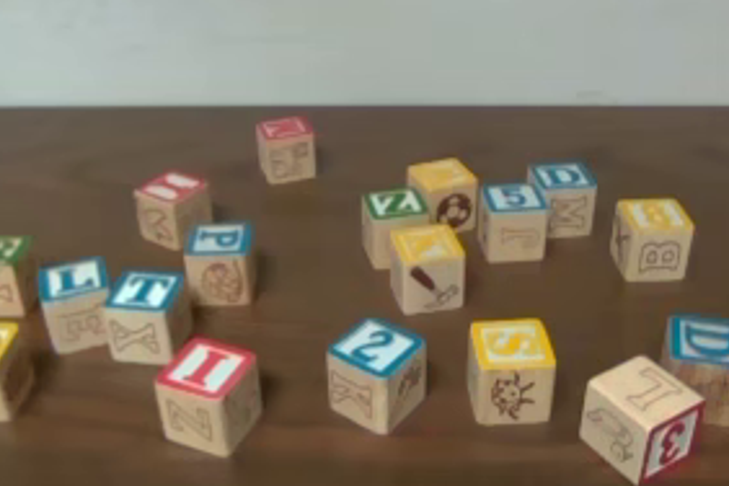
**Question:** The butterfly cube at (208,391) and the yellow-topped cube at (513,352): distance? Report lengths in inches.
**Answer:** 4.7 inches.

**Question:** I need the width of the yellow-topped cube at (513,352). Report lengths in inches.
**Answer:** 1.3 inches.

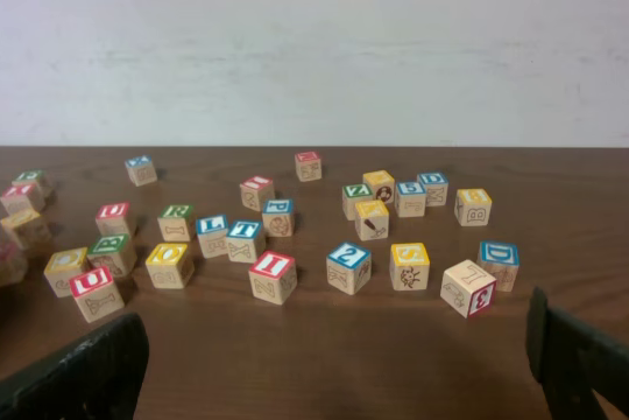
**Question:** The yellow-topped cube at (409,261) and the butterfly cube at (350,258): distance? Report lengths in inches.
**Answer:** 2.0 inches.

